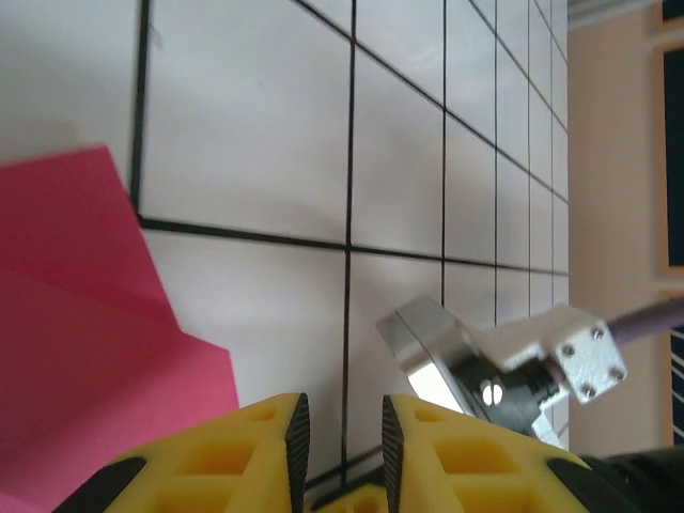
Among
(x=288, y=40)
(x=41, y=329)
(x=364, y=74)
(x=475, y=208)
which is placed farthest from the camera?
(x=475, y=208)

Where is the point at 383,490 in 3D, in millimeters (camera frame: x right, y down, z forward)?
(16, 86, 156)

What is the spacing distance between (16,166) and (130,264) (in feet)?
0.116

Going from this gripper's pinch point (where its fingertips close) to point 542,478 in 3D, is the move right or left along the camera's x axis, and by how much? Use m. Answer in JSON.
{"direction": "right", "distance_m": 0.027}

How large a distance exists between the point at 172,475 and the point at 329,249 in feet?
0.433

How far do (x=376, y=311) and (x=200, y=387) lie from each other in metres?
0.103

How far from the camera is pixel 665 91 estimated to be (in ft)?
1.908

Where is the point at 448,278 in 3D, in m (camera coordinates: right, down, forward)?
(0.072, 0.013, 0.280)

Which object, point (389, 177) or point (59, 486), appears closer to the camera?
point (59, 486)

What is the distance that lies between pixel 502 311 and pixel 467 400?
0.269 m

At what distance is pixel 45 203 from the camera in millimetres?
102

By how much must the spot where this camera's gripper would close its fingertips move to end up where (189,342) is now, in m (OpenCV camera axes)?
(-0.049, -0.008, 0.039)

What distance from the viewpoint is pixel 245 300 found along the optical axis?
15.0cm

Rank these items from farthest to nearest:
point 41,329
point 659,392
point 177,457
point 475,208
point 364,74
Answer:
point 659,392 → point 475,208 → point 364,74 → point 41,329 → point 177,457

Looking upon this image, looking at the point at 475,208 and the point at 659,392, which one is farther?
the point at 659,392

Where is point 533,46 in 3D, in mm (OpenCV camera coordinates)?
(211, -232, 457)

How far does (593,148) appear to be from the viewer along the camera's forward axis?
24.48 inches

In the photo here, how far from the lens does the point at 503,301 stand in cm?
36.6

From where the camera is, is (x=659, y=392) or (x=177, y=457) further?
(x=659, y=392)

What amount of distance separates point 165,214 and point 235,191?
0.028 meters

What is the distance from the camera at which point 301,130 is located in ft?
0.571

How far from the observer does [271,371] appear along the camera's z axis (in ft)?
0.524

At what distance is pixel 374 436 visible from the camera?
210 mm

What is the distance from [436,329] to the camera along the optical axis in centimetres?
13.0

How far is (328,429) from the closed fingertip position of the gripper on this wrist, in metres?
0.099

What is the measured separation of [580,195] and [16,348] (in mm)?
694

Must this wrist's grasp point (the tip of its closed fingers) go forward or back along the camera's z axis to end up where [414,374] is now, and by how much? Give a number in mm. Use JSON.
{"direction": "forward", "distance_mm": 30}
